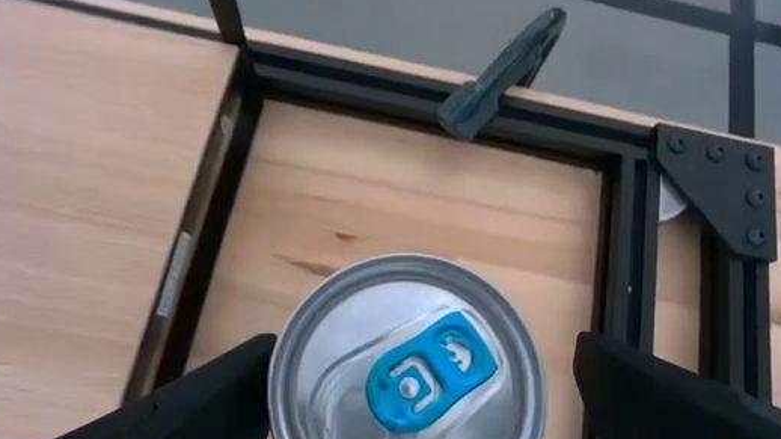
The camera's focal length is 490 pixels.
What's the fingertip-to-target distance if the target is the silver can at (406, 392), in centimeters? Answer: 1.8 centimeters
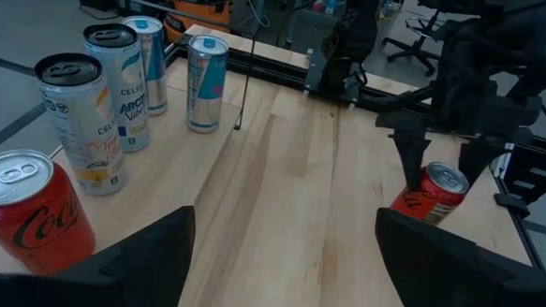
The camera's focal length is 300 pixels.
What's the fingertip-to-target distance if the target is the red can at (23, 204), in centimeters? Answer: 21.2 centimeters
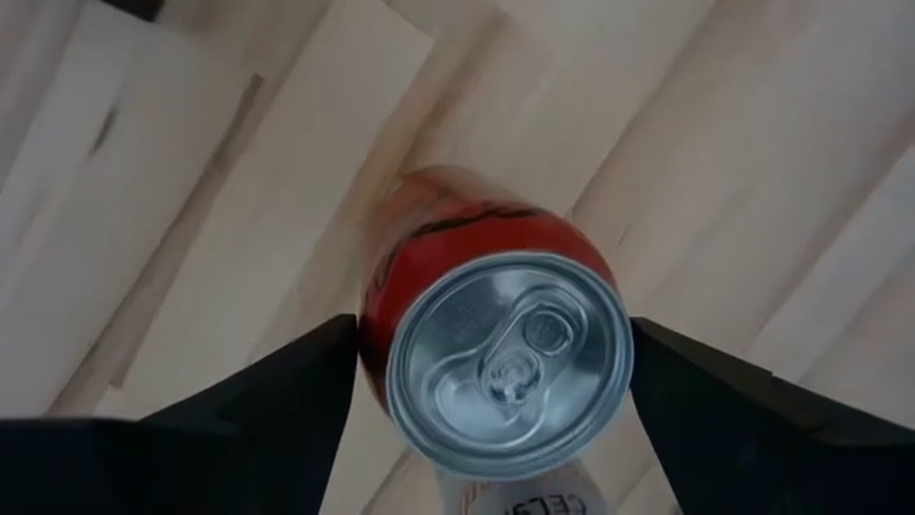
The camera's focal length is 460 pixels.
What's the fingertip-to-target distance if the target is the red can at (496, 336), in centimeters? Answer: 1.8 centimeters
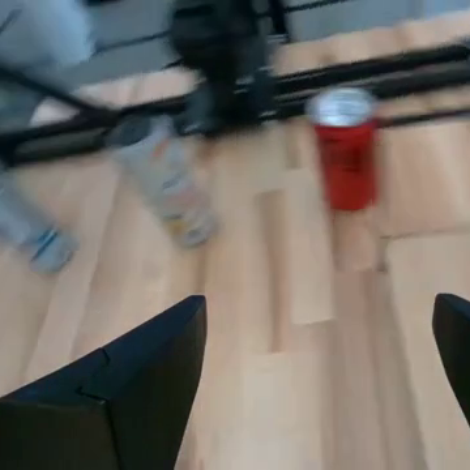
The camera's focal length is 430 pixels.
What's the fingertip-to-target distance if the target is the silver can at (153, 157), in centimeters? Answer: 31.1 centimeters
